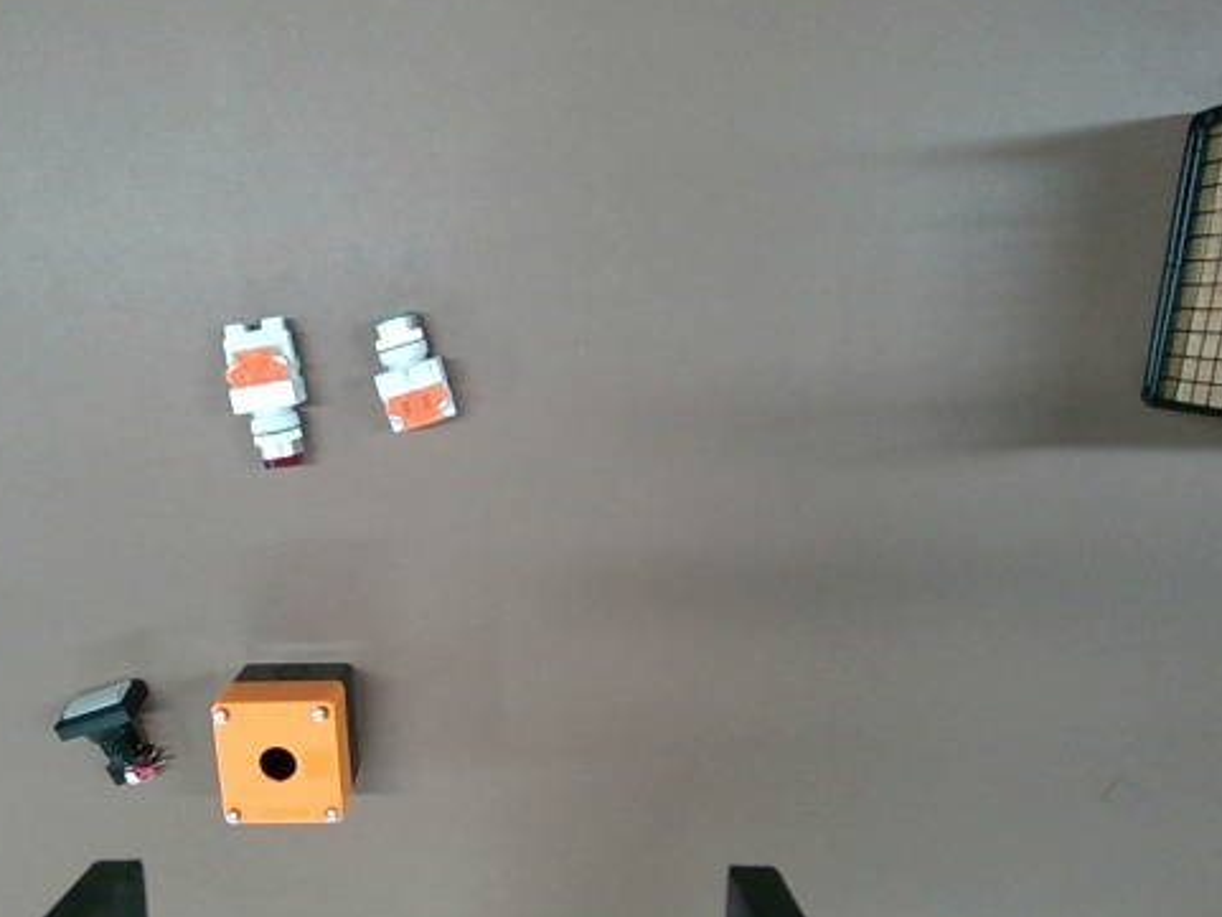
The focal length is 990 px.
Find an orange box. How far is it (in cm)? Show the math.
Position in the image: (283, 722)
Endpoints: (281, 667), (289, 822)
Apparent size = √((289 - 281)² + (822 - 667)²) = 155 px
Real size ≈ 9.3 cm
Distance = focal length × real size / apparent size = 990 × 9.3 / 155 = 59.4 cm
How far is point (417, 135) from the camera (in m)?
0.544
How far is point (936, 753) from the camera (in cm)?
62.5
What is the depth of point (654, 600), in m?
0.606
